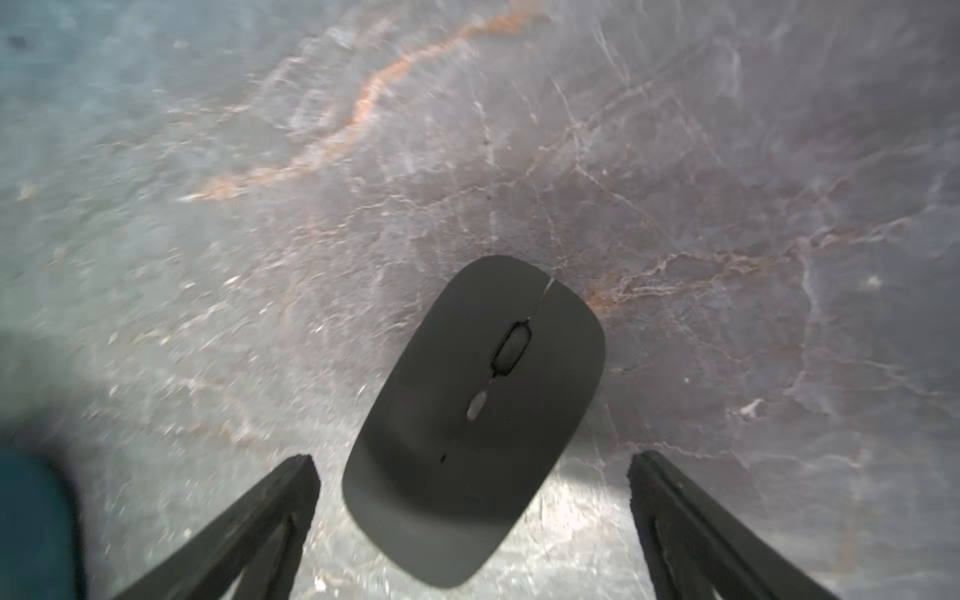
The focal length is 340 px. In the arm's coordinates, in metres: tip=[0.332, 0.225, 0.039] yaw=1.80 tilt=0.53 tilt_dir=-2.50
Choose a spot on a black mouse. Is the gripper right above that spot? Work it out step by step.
Black mouse: at (488, 390)
Spot straight below the gripper: (480, 470)
Gap right in the picture ~ 0.002 m
Gap up in the picture ~ 0.023 m
Picture right, in the arm's axes = (cos(yaw), sin(yaw)) = (cos(1.80), sin(1.80)) = (-0.227, 0.974)
Picture up, in the arm's axes = (-sin(yaw), cos(yaw)) = (-0.974, -0.227)
Move = gap right * picture right + gap up * picture up = 0.002 * (-0.227, 0.974) + 0.023 * (-0.974, -0.227) = (-0.023, -0.003) m
New position = tip + move = (0.332, 0.225) + (-0.023, -0.003) = (0.309, 0.222) m
Length of the move = sqrt((-0.023)**2 + (-0.003)**2) = 0.023 m
Lined up (within 0.02 m)? 0.023 >= 0.02, so no
